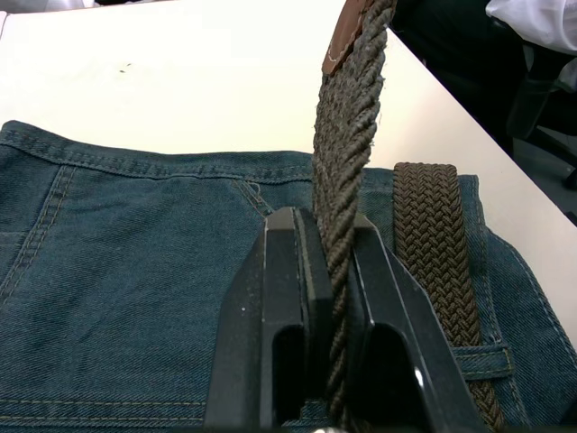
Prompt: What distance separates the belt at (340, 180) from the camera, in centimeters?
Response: 6.6 cm.

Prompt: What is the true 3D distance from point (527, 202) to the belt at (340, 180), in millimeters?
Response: 224 mm.

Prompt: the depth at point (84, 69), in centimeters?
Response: 33.9 cm.

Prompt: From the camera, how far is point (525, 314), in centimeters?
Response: 16.7 cm.

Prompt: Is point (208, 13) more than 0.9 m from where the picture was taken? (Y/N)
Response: N.

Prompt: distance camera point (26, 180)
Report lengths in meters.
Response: 0.225 m.

